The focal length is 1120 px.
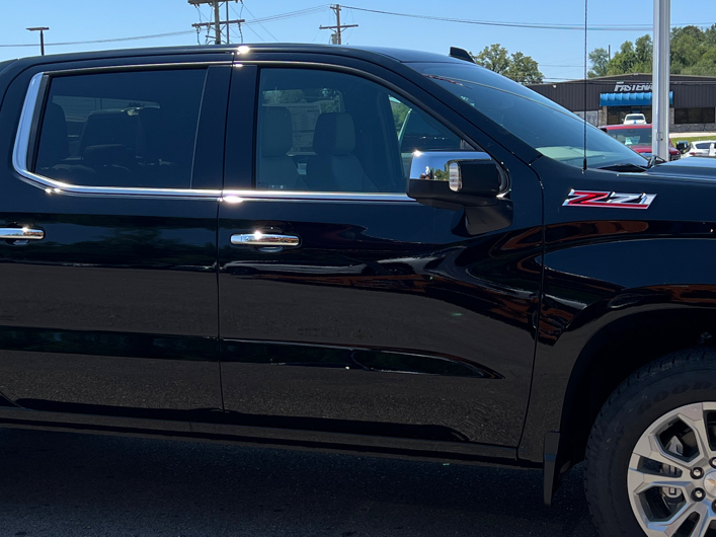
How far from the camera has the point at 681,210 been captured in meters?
3.62

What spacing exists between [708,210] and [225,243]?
5.49ft

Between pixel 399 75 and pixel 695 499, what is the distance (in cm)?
179

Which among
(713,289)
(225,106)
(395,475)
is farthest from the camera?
(395,475)

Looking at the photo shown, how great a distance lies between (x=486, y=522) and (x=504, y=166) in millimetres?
1553

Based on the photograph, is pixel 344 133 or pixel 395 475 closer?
pixel 344 133

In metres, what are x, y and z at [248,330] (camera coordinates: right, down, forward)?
(-0.40, 0.23, 4.07)

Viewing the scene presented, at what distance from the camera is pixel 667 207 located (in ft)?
11.9

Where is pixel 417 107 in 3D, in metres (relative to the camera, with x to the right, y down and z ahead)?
(0.22, -0.58, 4.05)

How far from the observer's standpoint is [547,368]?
3757 mm

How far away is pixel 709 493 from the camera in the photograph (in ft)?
11.9

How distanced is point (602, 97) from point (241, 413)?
6202cm

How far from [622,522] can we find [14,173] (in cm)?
264

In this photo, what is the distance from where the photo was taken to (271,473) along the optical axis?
525cm

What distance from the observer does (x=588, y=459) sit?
3777 mm

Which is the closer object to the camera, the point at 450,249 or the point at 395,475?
the point at 450,249

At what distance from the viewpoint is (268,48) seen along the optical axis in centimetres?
427

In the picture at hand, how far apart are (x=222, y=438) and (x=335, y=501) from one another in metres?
0.80

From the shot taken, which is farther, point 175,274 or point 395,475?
point 395,475

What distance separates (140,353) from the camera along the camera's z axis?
167 inches

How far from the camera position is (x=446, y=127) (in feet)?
13.1

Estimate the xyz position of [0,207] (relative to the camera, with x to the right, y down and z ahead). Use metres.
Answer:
(-1.40, -0.24, 4.39)

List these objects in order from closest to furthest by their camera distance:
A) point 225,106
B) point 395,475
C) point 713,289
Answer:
point 713,289
point 225,106
point 395,475
